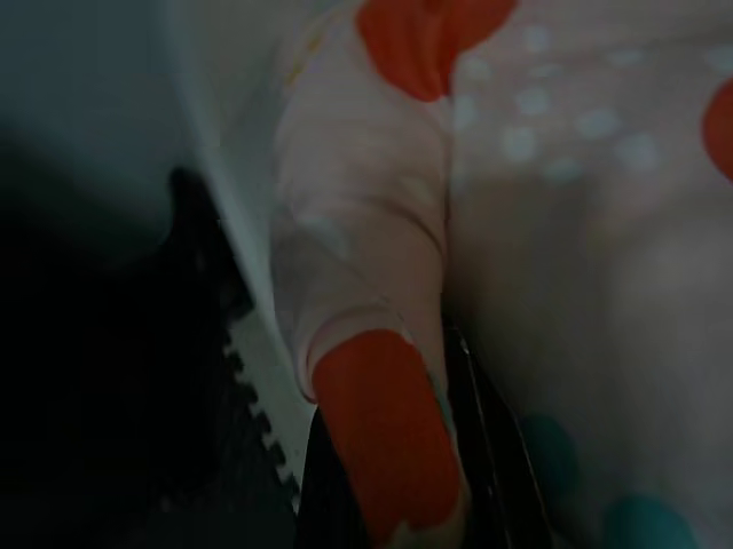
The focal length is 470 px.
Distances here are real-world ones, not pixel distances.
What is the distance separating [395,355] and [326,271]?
2.5 centimetres

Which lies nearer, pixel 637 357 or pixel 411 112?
pixel 637 357

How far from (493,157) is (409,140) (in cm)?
1.8

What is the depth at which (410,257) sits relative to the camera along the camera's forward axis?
3.39 inches

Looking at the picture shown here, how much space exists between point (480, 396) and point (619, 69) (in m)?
0.068

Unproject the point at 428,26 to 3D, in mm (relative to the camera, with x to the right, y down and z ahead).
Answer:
(13, -55, 104)

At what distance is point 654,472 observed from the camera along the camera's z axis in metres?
0.065

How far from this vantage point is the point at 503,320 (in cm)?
8.5

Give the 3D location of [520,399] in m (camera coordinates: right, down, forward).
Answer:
(0.025, 0.021, 0.078)

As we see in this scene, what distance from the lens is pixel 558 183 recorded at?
8.6cm

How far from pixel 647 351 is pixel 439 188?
5.1 centimetres

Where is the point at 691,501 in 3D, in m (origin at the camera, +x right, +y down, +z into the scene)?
(0.043, 0.030, 0.062)

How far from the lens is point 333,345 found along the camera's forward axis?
6.4 cm

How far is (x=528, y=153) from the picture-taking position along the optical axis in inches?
3.66

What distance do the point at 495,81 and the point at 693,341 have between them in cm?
6.5

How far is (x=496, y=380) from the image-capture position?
0.271ft

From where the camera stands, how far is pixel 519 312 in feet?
0.272

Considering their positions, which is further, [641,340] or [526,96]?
[526,96]

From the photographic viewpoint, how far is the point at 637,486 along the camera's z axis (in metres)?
0.066

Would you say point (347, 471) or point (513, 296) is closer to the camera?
point (347, 471)
